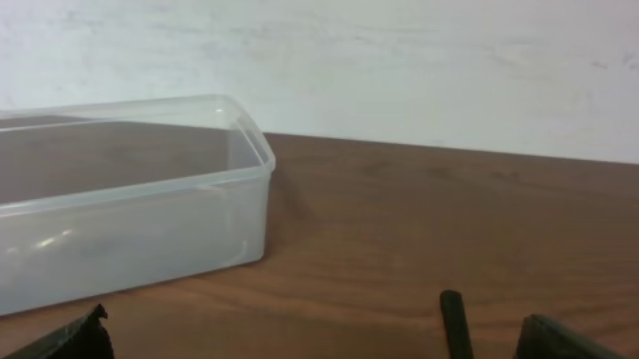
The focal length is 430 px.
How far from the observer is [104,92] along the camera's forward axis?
2.036ft

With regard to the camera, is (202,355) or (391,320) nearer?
(202,355)

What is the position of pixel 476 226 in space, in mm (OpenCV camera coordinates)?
(165, 49, 448)

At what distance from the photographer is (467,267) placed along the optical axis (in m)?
0.386

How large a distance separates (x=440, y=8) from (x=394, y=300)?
36.0 cm

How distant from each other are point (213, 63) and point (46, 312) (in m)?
0.378

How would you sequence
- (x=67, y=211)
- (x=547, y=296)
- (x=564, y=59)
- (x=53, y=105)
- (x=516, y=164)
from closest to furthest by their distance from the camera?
(x=67, y=211), (x=547, y=296), (x=564, y=59), (x=516, y=164), (x=53, y=105)

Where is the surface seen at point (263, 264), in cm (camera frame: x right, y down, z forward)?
(-5.0, 7.6, 37.8)

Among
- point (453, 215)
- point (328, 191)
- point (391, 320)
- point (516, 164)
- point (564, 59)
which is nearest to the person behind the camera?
point (391, 320)

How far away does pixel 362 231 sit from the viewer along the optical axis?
43.1cm

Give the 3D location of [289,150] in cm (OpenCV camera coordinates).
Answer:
(-4.2, -4.0, 59.1)

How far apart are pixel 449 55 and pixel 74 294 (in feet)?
1.596

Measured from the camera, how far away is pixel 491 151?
607 millimetres

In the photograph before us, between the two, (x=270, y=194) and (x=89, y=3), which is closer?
(x=270, y=194)

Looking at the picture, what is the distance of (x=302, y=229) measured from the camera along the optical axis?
426 mm

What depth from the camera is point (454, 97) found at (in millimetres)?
572

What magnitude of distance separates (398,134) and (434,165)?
72 millimetres

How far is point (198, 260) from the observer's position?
1.156ft

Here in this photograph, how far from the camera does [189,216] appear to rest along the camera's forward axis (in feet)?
1.056

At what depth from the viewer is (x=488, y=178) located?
0.542 meters

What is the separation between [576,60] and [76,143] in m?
0.578

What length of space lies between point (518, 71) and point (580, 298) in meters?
0.304
